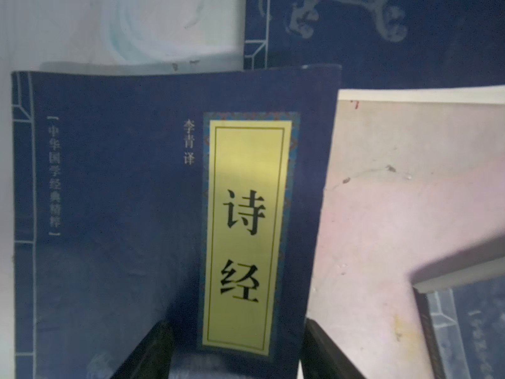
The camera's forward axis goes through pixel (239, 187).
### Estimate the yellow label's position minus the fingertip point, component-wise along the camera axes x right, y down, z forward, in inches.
(0.2, -2.8, -0.6)

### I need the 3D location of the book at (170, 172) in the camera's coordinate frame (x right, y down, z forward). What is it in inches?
(-1.0, -0.4, 3.4)

